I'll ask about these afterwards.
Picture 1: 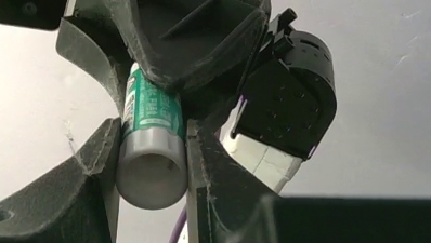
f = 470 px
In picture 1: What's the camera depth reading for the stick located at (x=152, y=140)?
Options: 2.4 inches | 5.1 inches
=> 5.1 inches
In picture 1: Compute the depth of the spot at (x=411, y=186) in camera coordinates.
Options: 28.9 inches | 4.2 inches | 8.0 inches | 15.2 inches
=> 28.9 inches
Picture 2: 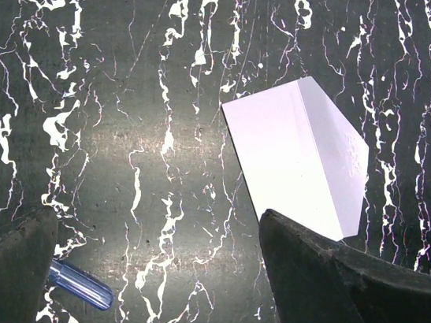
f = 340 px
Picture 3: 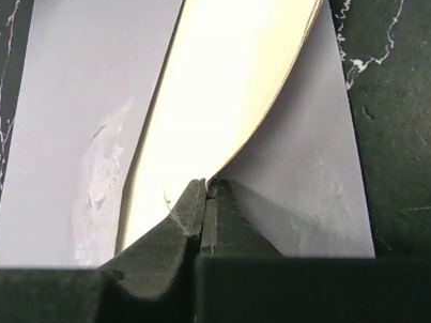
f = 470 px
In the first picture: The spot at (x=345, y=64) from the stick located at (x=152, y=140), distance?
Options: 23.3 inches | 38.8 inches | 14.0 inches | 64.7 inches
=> 23.3 inches
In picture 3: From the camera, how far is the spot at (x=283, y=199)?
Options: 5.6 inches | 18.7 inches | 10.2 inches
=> 5.6 inches
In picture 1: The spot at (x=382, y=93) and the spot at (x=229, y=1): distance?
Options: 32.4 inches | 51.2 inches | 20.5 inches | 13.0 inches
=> 20.5 inches
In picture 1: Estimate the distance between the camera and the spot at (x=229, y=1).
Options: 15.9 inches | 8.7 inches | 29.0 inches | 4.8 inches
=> 8.7 inches
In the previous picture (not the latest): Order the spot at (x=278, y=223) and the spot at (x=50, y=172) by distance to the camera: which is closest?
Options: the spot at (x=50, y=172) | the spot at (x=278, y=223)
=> the spot at (x=278, y=223)
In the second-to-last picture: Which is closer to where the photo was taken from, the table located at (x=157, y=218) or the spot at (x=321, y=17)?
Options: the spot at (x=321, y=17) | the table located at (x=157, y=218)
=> the table located at (x=157, y=218)
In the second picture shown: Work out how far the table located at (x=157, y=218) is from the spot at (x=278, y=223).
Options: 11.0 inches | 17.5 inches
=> 11.0 inches
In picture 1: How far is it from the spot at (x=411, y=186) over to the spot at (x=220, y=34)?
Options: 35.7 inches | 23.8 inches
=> 23.8 inches
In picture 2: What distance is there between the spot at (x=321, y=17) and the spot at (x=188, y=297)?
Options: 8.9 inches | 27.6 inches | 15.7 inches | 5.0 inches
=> 15.7 inches
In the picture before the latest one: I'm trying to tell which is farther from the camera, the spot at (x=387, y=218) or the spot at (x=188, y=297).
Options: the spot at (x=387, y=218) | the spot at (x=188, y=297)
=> the spot at (x=387, y=218)
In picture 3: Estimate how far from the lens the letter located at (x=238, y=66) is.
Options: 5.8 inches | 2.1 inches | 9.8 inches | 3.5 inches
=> 5.8 inches
